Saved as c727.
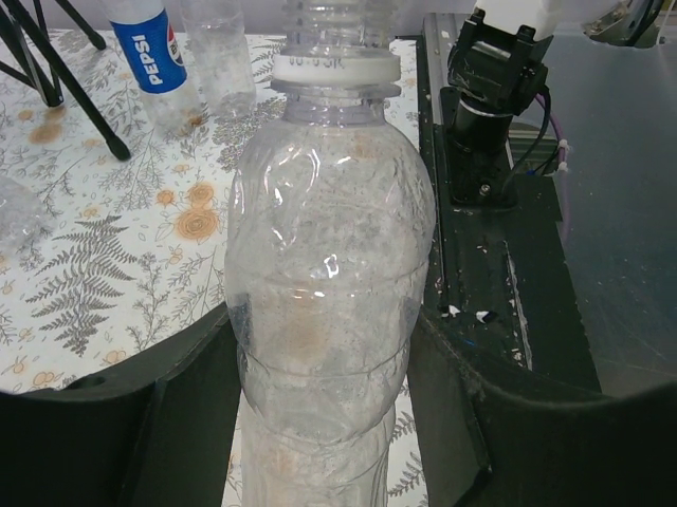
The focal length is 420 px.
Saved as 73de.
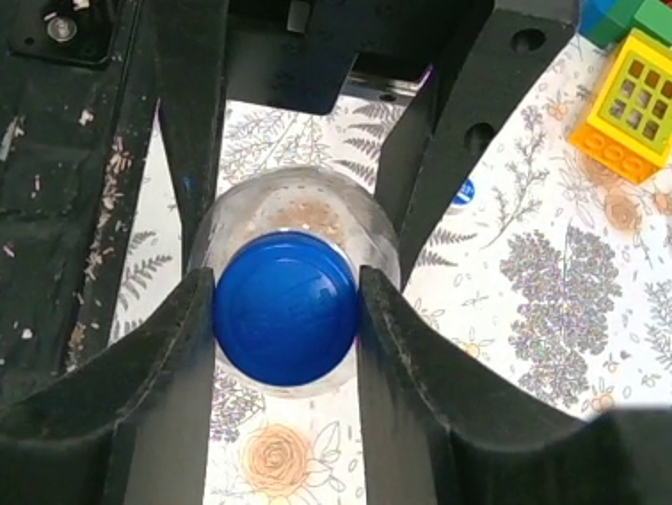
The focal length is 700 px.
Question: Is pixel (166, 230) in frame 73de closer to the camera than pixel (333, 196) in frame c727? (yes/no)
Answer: no

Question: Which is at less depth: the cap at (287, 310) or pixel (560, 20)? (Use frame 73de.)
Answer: cap at (287, 310)

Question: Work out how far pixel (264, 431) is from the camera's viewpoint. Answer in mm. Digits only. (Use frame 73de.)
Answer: 424

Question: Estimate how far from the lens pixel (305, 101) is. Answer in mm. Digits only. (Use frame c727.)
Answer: 93

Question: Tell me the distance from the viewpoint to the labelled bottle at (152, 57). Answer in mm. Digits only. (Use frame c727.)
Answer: 422

